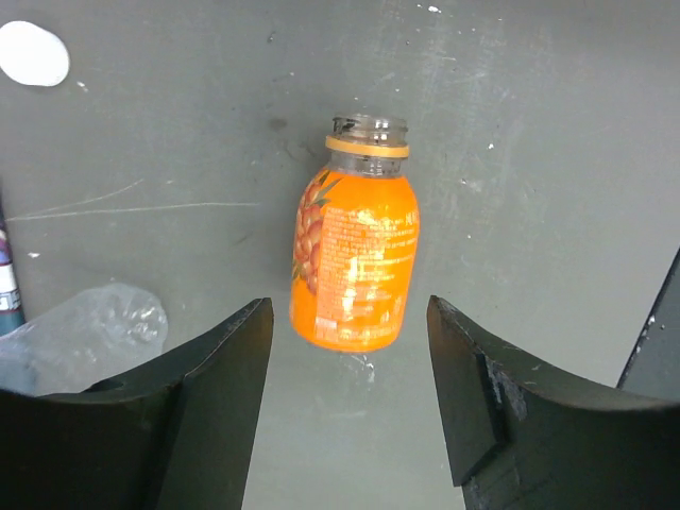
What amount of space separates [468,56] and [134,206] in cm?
21.7

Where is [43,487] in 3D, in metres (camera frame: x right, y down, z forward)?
(-0.033, 0.025, 0.044)

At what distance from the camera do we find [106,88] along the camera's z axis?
0.780ft

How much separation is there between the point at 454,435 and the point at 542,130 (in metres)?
0.20

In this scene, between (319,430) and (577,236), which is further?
(319,430)

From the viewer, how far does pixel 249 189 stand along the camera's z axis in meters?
0.25

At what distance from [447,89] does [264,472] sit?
294mm

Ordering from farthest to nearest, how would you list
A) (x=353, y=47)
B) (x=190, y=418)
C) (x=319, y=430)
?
1. (x=319, y=430)
2. (x=353, y=47)
3. (x=190, y=418)

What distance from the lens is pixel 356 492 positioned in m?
0.32

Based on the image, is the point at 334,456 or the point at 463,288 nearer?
the point at 463,288

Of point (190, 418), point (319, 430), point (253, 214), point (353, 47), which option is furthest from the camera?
point (319, 430)

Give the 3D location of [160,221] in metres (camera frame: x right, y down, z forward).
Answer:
(-0.116, -0.021, 0.259)

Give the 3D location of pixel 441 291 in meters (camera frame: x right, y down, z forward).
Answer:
(0.062, 0.023, 0.269)

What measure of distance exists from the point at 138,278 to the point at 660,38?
339 mm

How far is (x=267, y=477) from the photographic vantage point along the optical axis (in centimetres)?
31.3

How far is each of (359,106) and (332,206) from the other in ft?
0.29

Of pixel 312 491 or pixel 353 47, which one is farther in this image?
pixel 312 491

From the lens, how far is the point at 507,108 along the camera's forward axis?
0.778ft

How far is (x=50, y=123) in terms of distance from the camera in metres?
0.24

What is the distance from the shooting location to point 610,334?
0.27 m

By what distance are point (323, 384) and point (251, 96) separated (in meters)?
0.19

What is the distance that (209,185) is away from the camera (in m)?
0.25

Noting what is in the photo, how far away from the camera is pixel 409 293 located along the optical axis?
0.27 meters
